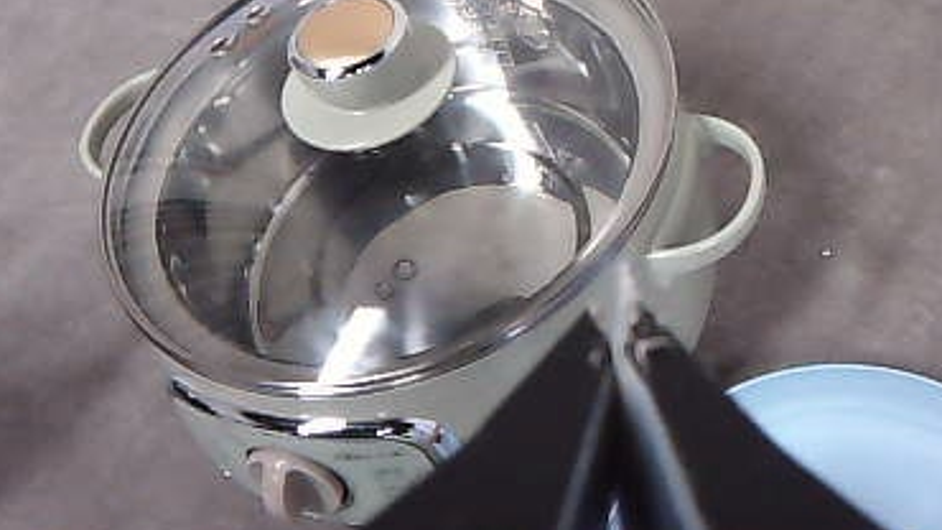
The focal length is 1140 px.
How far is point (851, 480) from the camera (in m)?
0.475
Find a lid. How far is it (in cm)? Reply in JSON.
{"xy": [380, 250], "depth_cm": 57.9}
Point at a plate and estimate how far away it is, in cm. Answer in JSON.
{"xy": [907, 447], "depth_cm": 47.6}
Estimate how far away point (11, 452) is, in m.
0.562
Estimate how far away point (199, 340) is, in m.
0.430
